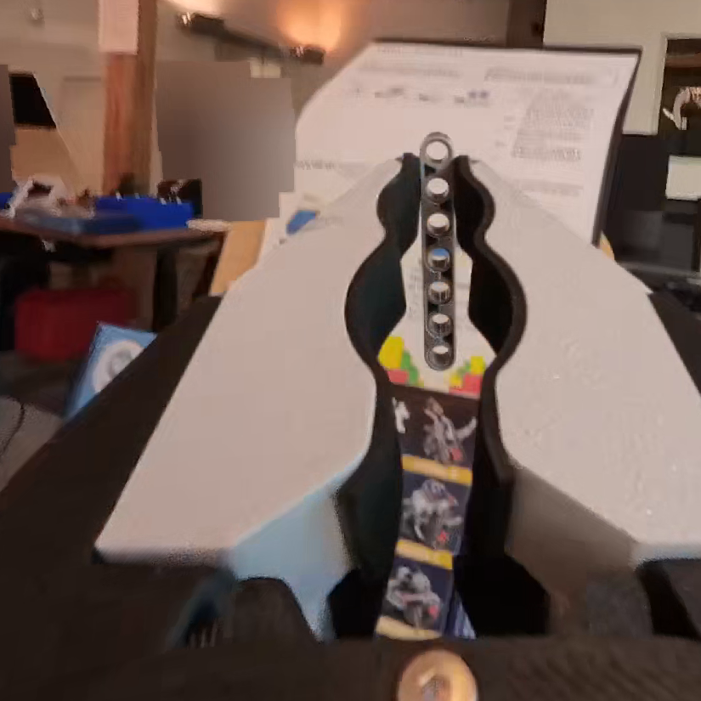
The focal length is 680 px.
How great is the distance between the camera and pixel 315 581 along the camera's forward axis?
3.07 inches

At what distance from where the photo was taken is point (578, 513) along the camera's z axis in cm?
6.8

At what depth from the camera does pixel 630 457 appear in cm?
7.2

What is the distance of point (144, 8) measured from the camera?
3.544m

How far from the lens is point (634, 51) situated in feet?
1.861
